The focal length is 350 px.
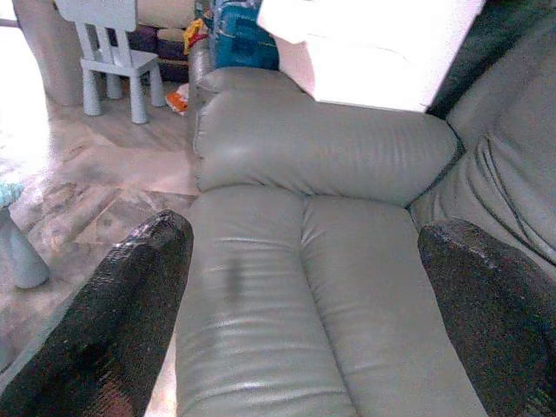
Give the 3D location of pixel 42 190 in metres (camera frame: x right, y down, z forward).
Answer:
(-0.888, -0.056, 1.322)

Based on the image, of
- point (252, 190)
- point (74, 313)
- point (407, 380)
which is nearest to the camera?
point (74, 313)

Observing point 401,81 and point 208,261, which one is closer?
point 208,261

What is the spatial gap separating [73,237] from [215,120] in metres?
0.754

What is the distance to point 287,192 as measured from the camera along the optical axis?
74.2cm

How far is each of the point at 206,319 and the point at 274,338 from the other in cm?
10.2

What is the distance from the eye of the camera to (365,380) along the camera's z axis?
1.585 ft

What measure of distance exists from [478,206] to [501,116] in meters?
0.190

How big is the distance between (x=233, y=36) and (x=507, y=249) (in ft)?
3.501

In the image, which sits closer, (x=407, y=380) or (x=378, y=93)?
(x=407, y=380)

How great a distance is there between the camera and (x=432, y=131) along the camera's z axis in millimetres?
834

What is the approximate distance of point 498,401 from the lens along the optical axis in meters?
0.071

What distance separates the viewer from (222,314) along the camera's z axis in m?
0.506

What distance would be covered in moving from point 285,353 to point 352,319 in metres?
0.133

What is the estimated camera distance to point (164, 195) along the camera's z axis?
1.405 meters

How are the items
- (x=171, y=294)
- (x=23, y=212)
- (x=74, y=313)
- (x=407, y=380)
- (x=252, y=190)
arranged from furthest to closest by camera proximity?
(x=23, y=212) → (x=252, y=190) → (x=407, y=380) → (x=171, y=294) → (x=74, y=313)

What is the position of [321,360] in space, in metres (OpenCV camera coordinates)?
(0.058, 0.212, 0.482)

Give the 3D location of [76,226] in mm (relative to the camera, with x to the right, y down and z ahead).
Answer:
(-696, 71, 1211)

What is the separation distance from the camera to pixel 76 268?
42.21 inches

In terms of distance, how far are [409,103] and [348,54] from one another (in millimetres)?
228

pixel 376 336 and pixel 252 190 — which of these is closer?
pixel 376 336

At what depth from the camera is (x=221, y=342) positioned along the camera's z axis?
0.473 meters

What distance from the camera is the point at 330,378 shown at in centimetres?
46.8
